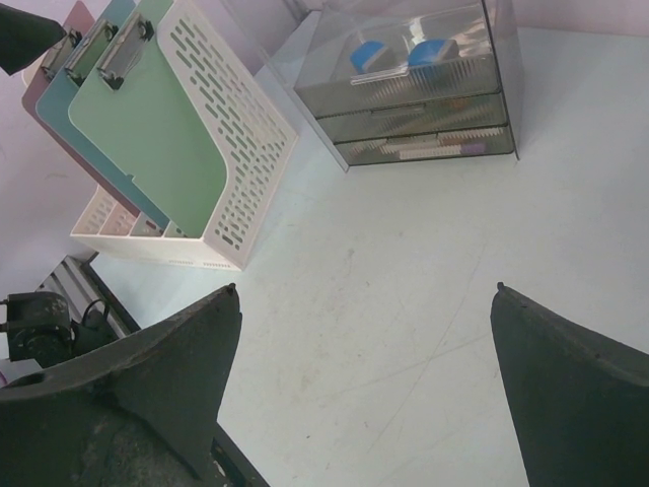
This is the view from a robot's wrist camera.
The distance separating the surface at x=522, y=166 and the surface at x=402, y=396 is roughly 31cm.
The scene depth at the surface at x=67, y=215 is 90cm.
The distance from the camera to the surface at x=522, y=166 is 51cm.
